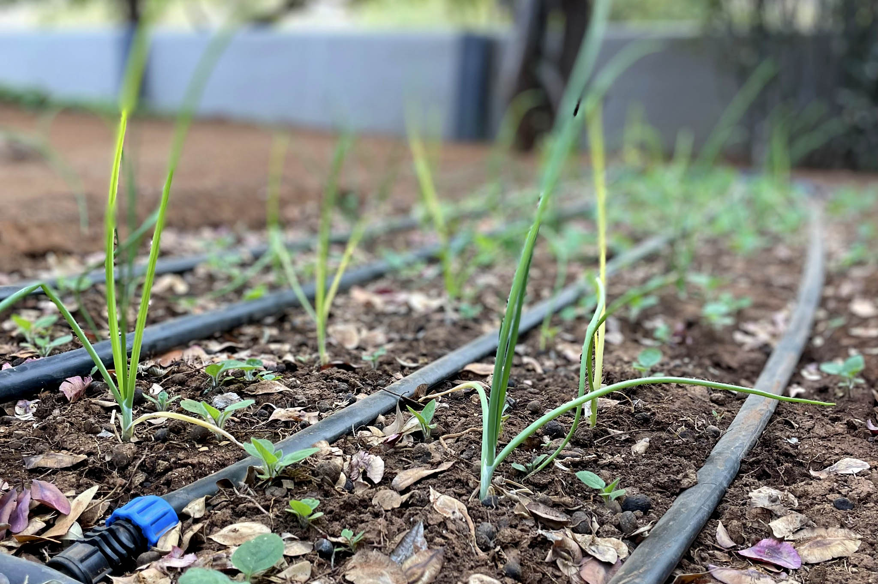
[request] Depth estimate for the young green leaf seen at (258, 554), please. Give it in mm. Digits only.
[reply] 457
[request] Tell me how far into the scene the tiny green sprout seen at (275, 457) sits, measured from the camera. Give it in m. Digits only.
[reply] 0.506
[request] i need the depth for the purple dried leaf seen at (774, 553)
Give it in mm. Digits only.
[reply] 500
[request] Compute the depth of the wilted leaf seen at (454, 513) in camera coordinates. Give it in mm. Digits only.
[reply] 502
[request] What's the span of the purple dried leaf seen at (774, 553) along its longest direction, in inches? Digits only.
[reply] 1.2
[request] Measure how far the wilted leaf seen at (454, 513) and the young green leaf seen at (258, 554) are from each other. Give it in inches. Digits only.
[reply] 4.0
